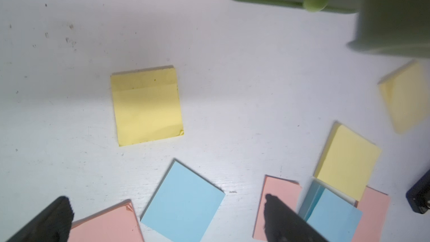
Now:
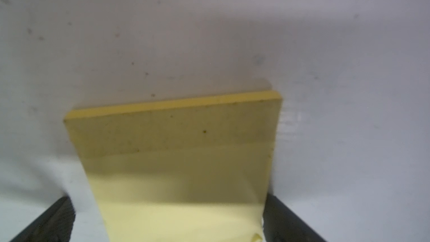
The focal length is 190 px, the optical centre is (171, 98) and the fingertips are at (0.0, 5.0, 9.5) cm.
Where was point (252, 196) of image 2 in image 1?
[176, 105]
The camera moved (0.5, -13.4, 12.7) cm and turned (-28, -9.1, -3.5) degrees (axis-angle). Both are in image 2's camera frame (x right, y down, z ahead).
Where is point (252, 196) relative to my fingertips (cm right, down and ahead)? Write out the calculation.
Match in image 1: (176, 105)
Lens distortion: small
Corrected for the turn = (176, 105) rotated by (28, 9.1, 3.5) degrees = (212, 6)
Shift in y = 6 - 196 = -190 px
Pixels from centre = 6 - 98 = -92 px
Depth = (focal length × move down - pixels from centre × move ahead) / shift = (190 × (-13.4) - (-92) × 12.7) / (-190) = (-2546 - (-1168.4)) / (-190) = -1377.6 / (-190) = 7.3 cm
Right of the camera ≈ 3.1 cm
Down from the camera ≈ 3.5 cm
From the fingertips = (right, down, depth) - fingertips = (3.1, 3.5, 7.3) - (0.0, 5.0, 9.5) = (3.1, -1.5, -2.2) cm
Between the fingers? no
